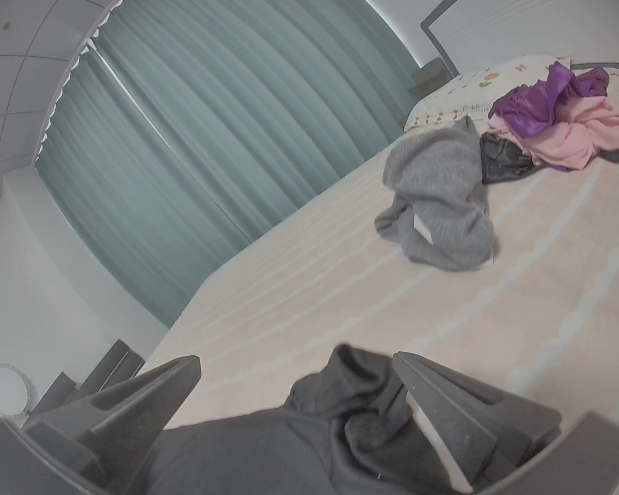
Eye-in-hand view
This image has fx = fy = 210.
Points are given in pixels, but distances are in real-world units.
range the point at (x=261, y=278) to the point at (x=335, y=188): 24 inches
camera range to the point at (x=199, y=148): 50 inches
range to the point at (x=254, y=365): 12 inches
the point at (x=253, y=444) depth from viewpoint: 7 inches
